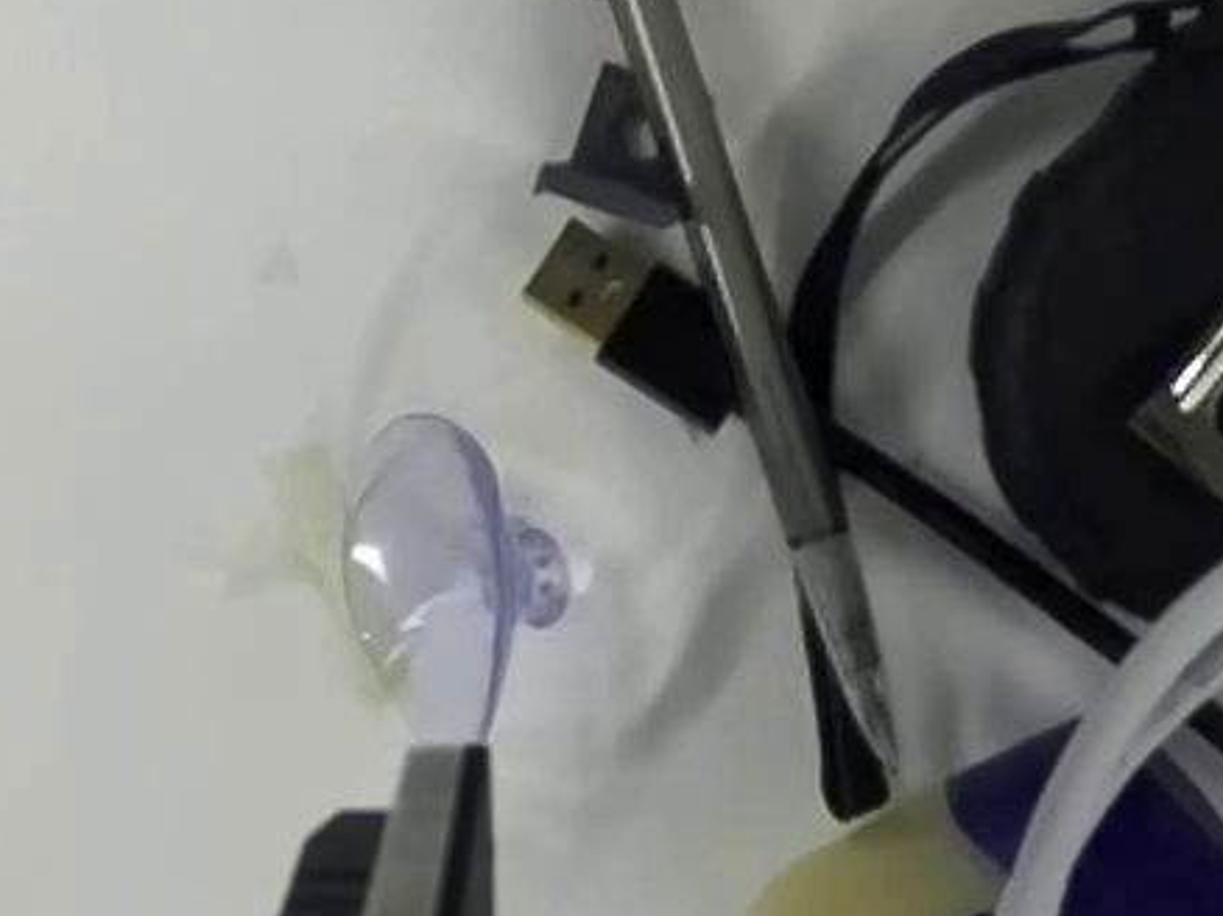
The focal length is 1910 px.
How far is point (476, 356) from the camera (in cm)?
25.4
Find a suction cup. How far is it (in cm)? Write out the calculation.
Pixel: (450, 568)
Opposite edges: (355, 470), (505, 665)
Apparent size = √((505 - 355)² + (665 - 470)²) = 246 px
True size ≈ 3.3 cm
Depth = focal length · true size / apparent size = 1910 · 3.3 / 246 = 25.6 cm
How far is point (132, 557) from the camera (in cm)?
26.5
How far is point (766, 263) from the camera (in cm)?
24.8
